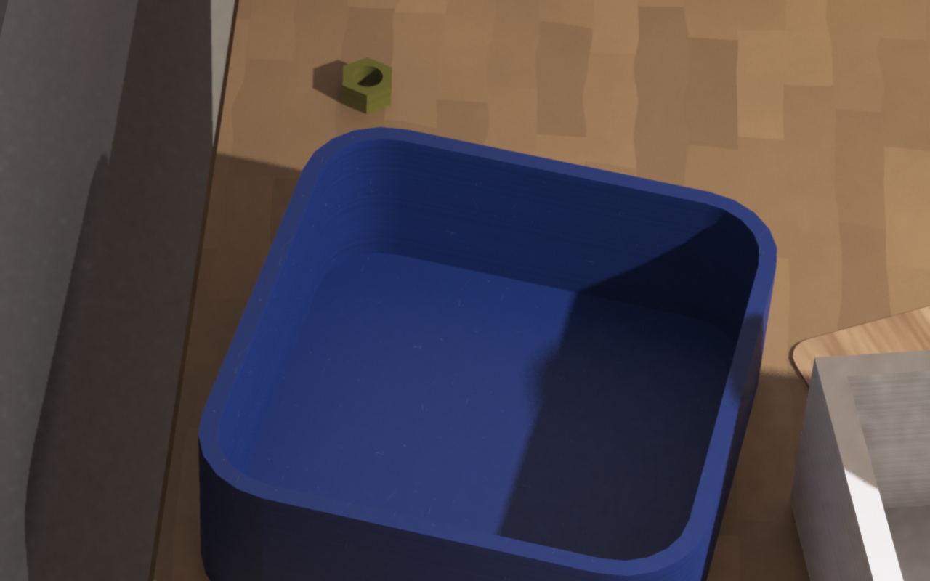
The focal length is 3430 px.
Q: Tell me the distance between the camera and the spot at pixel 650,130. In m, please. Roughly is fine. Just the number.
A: 1.4
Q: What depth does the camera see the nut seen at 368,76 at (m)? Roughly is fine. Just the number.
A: 1.4
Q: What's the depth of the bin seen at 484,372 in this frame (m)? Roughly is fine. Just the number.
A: 1.3
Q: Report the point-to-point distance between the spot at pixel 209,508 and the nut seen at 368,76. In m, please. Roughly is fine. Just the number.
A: 0.3
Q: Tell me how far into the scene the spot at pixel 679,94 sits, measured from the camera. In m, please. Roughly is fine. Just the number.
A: 1.4
